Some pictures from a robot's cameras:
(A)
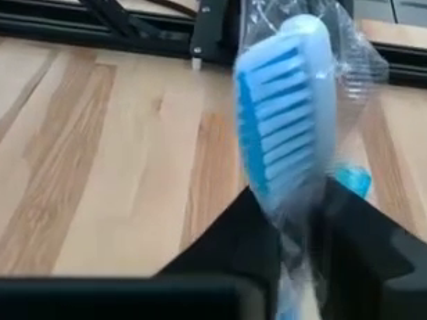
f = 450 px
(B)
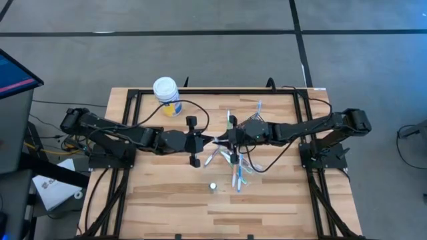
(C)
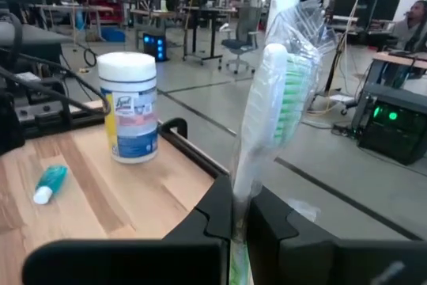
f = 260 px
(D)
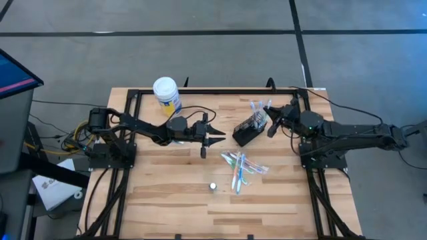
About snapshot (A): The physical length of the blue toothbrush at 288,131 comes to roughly 34 mm.
